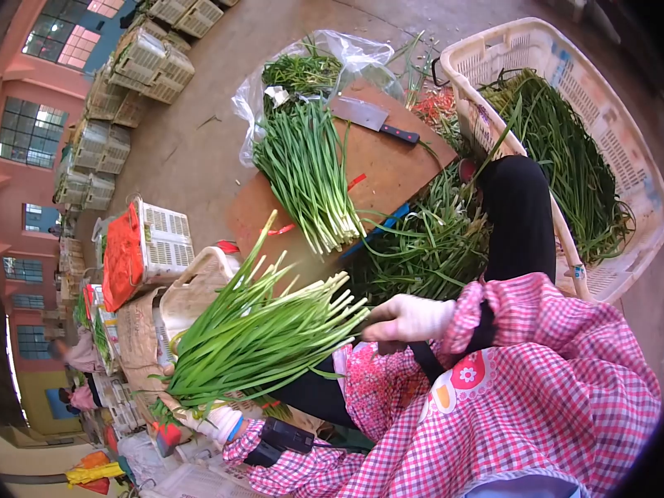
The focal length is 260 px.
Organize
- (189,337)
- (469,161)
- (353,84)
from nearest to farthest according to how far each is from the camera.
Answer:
(189,337), (353,84), (469,161)

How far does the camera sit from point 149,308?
0.963 m

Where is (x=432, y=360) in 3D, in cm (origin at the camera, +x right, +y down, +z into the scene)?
(17.4, 18.9, 38.2)

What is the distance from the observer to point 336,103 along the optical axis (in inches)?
25.01

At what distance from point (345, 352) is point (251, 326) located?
0.245m

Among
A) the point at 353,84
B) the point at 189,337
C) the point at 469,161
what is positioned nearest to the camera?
the point at 189,337

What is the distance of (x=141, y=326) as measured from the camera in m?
0.929

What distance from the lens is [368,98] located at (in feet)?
1.945

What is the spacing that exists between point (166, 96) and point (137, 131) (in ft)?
3.053

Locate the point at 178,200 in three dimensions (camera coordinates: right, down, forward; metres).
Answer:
(-1.032, -0.323, 1.479)

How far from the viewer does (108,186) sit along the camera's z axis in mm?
2311

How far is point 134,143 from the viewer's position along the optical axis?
6.798 feet

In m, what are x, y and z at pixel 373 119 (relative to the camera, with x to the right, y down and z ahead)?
(0.108, -0.321, 0.577)

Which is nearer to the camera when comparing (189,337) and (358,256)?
(189,337)

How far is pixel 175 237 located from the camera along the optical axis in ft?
3.995

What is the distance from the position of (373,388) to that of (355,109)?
651 millimetres

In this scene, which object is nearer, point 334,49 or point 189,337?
point 189,337

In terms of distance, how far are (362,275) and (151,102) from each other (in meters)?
2.701

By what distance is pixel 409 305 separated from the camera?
12.82 inches

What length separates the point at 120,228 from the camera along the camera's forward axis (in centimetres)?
114.0

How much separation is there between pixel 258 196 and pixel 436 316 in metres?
0.608

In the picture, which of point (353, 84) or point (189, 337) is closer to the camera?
point (189, 337)

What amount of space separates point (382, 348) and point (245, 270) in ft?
0.763
